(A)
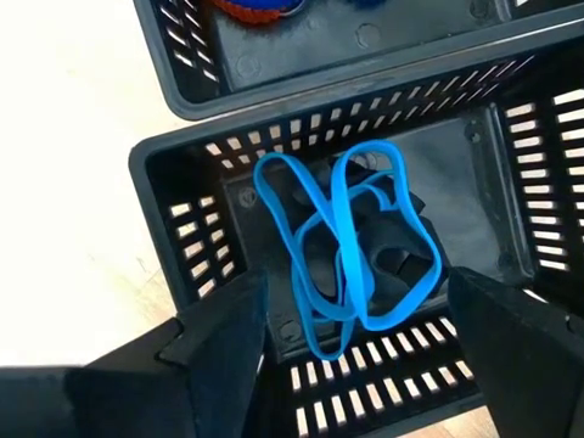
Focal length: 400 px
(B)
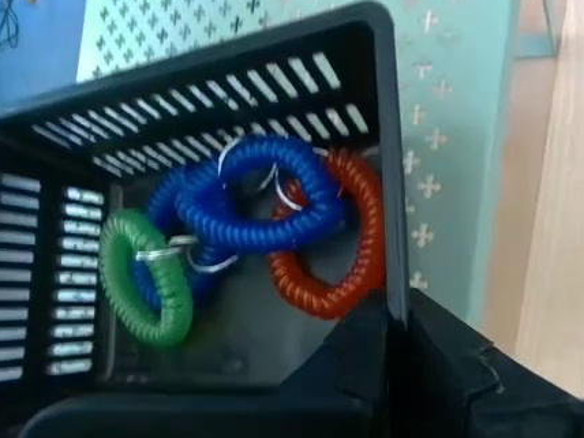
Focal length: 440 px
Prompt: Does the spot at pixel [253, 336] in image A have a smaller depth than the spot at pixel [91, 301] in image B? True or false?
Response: True

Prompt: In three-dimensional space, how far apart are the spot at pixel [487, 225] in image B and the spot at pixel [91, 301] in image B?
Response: About 15.8 centimeters

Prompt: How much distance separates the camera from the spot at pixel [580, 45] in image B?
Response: About 24.7 centimeters

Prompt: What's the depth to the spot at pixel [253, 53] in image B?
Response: About 11.8 centimeters

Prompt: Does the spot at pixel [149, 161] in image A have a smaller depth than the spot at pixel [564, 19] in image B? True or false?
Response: True

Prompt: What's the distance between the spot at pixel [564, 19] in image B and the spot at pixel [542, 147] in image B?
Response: About 8.0 centimeters

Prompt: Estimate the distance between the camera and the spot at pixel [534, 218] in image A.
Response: About 16.5 centimeters

